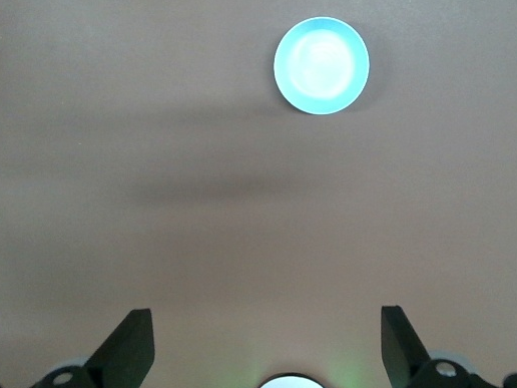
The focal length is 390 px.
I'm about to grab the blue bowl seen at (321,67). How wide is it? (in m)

About 0.127 meters.

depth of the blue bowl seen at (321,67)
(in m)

About 0.533 meters.

